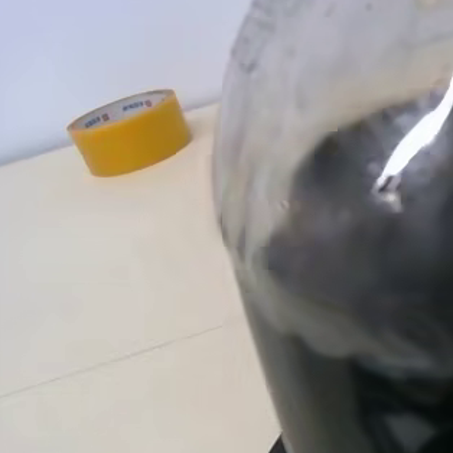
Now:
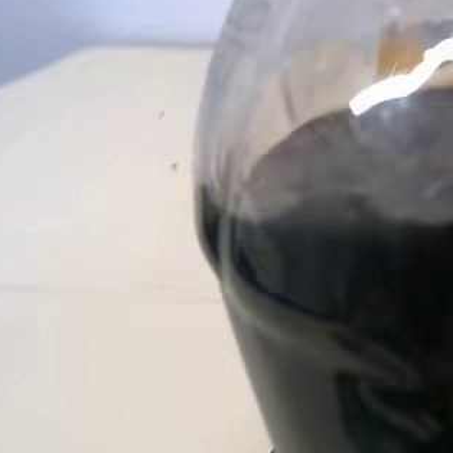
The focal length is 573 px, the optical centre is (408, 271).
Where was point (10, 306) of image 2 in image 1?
out of view
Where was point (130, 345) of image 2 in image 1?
out of view
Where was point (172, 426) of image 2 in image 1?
out of view
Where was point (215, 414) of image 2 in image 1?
out of view
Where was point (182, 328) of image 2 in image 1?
out of view
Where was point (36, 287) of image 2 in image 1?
out of view
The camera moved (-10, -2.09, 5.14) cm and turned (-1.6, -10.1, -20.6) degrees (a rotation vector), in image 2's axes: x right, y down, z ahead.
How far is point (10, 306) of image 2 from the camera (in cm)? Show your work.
Match in image 1: out of view, so can't triangulate
Depth ≈ 23.9 cm
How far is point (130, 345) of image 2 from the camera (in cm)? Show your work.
Match in image 1: out of view, so can't triangulate
Depth ≈ 21.6 cm
